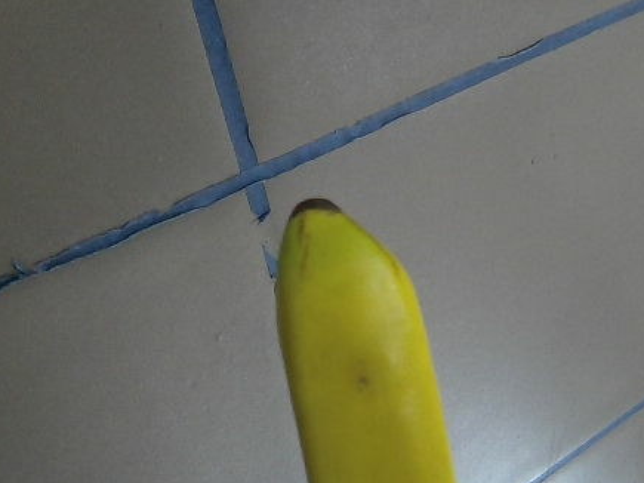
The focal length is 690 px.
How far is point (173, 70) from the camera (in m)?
0.295
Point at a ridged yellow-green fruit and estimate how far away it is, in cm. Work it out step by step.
Pixel: (353, 338)
Edges: (292, 401), (434, 376)
Apparent size = √((434 − 292)² + (401 − 376)²) = 144 px
Physical size ≈ 3.2 cm
Distance from the camera = focal length × physical size ÷ apparent size = 690 × 3.2 ÷ 144 = 15.3 cm
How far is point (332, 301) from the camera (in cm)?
14.8
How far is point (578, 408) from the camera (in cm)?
59.7
